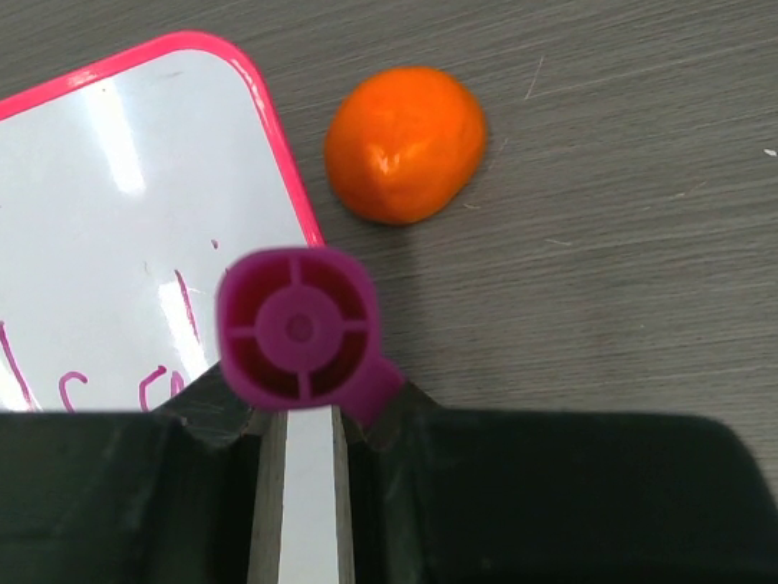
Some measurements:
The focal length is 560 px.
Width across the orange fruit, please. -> 3.2 inches.
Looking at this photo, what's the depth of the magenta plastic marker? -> 2.5 inches.
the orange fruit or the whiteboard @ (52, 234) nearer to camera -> The whiteboard.
